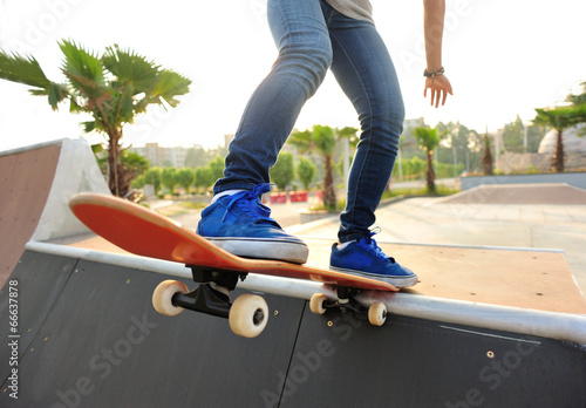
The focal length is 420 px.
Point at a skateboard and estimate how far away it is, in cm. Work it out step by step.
Pixel: (212, 266)
Opposite edges: (69, 205), (383, 323)
Span in pixels = √((383 − 69)² + (323 − 205)²) = 335 px
Actual span ≈ 58.2 cm
Depth = focal length × actual span ÷ span in pixels = 420 × 58.2 ÷ 335 = 73.0 cm
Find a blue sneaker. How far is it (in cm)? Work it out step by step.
Pixel: (250, 229)
Opposite edges: (206, 208), (307, 255)
Span in pixels = √((307 − 206)² + (255 − 208)²) = 111 px
Actual span ≈ 21.7 cm
Depth = focal length × actual span ÷ span in pixels = 420 × 21.7 ÷ 111 = 82.1 cm
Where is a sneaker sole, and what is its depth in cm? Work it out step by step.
Pixel: (264, 249)
Opposite edges: (205, 237), (308, 255)
Span in pixels = √((308 − 205)² + (255 − 237)²) = 105 px
Actual span ≈ 19.9 cm
Depth = focal length × actual span ÷ span in pixels = 420 × 19.9 ÷ 105 = 79.6 cm
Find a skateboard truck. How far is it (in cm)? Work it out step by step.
Pixel: (213, 300)
Opposite edges: (157, 286), (267, 313)
Span in pixels = √((267 − 157)² + (313 − 286)²) = 113 px
Actual span ≈ 21.8 cm
Depth = focal length × actual span ÷ span in pixels = 420 × 21.8 ÷ 113 = 81.0 cm
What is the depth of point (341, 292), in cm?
95.8
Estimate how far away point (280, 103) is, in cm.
85.3
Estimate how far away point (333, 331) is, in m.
1.000
